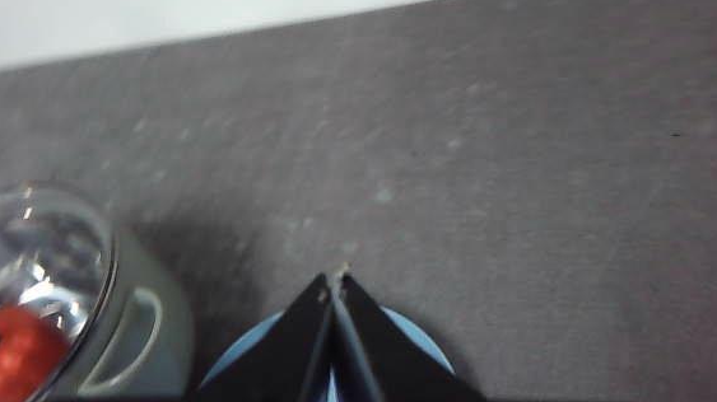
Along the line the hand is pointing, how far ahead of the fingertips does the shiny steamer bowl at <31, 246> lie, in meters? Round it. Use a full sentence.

The shiny steamer bowl at <31, 246> lies ahead of the gripper tips, along the gripper axis, by 0.30m.

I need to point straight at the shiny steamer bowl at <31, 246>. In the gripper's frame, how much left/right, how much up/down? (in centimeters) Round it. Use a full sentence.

Aligning the claw with the shiny steamer bowl at <31, 246> in the end effector's frame takes 24cm left and 15cm down.

